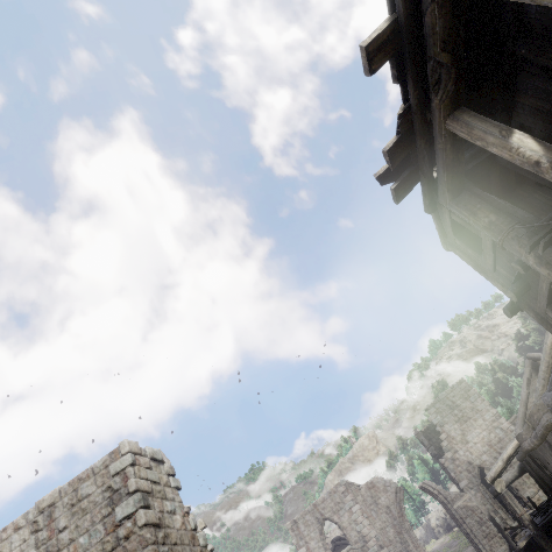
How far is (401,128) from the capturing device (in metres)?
7.18

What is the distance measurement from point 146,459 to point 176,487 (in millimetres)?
1383

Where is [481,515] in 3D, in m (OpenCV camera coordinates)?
(14.76, 17.11, 24.20)

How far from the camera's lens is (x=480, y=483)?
82.7 ft

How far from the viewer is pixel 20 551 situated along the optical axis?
984 centimetres

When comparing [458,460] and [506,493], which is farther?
[458,460]

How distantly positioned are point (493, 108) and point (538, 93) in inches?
49.9

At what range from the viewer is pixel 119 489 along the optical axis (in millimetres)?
9818

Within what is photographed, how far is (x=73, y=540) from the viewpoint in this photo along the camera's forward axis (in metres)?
9.45

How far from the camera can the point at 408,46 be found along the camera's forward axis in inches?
238

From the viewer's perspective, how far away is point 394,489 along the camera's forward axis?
90.1 feet

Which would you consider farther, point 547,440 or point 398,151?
point 547,440

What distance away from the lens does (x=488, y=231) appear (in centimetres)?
749

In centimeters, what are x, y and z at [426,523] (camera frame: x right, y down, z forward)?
(3074, 5008, 6950)

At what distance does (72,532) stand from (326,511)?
24.3 metres

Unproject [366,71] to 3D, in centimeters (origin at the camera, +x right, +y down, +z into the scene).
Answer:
(149, -324, 604)

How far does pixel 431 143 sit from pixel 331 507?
2965 cm

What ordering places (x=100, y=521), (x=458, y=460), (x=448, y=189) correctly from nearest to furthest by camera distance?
(x=448, y=189) → (x=100, y=521) → (x=458, y=460)

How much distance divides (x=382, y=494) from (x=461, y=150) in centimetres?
2881

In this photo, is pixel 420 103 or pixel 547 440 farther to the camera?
pixel 547 440

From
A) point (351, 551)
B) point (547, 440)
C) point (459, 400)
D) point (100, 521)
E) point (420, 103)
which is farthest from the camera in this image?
point (459, 400)

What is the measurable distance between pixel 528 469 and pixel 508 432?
795 cm

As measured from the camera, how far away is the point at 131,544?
29.0 feet
